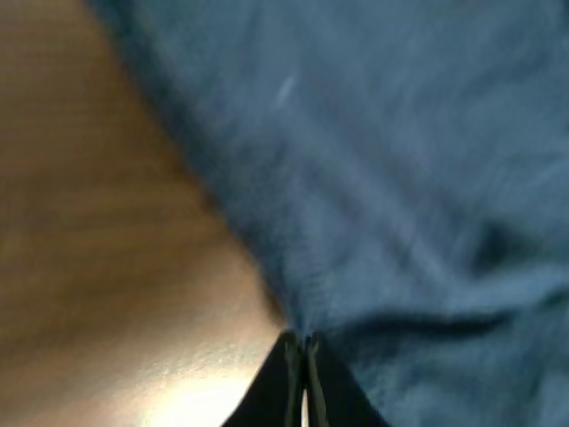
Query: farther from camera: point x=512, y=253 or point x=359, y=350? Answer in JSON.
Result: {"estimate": "point x=512, y=253"}
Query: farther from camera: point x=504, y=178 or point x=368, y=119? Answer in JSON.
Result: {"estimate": "point x=504, y=178"}
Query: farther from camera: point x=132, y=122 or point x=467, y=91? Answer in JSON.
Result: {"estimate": "point x=467, y=91"}
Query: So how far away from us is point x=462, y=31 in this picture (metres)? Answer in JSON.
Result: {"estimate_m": 0.164}
